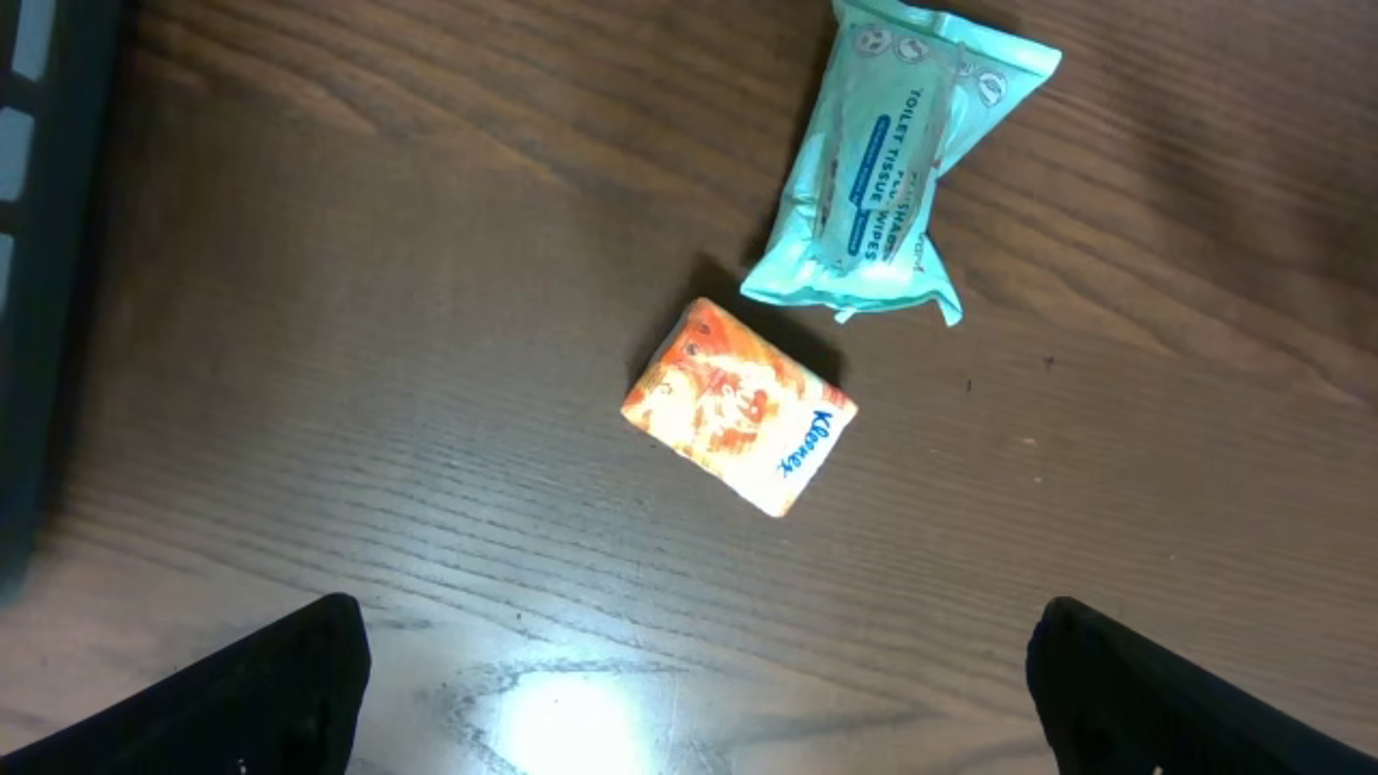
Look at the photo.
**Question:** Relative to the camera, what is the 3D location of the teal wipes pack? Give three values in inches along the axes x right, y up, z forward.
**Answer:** (3.2, 4.3, 9.5)

